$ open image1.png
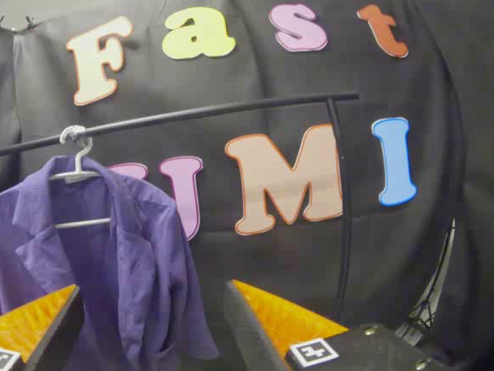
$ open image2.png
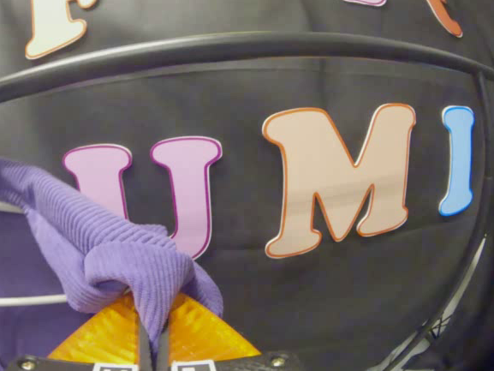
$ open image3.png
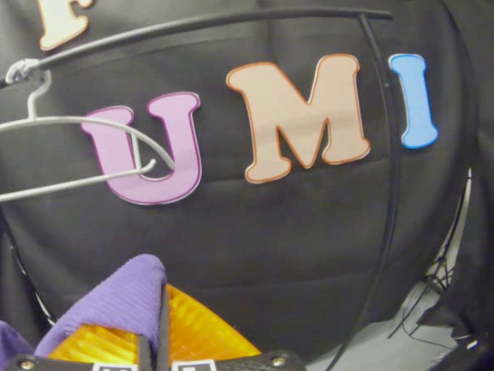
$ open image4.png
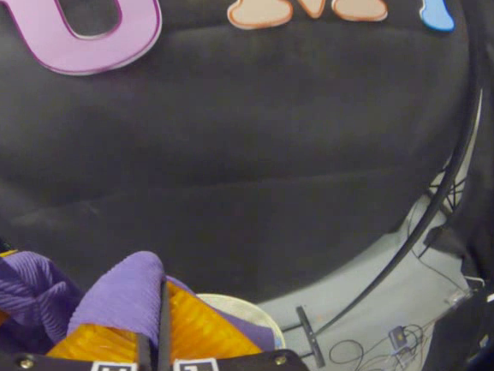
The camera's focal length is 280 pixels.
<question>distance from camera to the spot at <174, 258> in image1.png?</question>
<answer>approximately 19.0 inches</answer>
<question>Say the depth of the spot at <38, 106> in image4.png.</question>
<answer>approximately 14.1 inches</answer>
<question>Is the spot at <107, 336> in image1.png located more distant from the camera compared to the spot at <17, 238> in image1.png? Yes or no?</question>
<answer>yes</answer>
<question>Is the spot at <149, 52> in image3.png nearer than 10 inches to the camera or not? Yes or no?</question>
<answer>no</answer>
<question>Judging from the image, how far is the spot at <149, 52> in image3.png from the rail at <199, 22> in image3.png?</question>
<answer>approximately 14.4 inches</answer>
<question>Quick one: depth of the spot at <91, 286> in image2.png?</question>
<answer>approximately 4.0 inches</answer>
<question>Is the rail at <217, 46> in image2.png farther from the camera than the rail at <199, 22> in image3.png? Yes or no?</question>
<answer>no</answer>
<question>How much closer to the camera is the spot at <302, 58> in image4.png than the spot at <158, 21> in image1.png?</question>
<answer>12.6 inches</answer>
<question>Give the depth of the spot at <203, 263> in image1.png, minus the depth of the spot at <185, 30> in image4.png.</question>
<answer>16.4 inches</answer>
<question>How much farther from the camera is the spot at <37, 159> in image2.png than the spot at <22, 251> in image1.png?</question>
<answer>5.9 inches</answer>
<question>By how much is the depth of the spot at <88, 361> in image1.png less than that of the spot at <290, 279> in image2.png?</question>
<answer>7.4 inches</answer>
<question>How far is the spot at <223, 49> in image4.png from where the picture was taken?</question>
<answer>approximately 16.1 inches</answer>
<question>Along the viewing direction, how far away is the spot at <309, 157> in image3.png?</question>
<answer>approximately 26.1 inches</answer>
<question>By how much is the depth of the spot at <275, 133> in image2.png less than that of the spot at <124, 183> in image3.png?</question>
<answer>7.4 inches</answer>
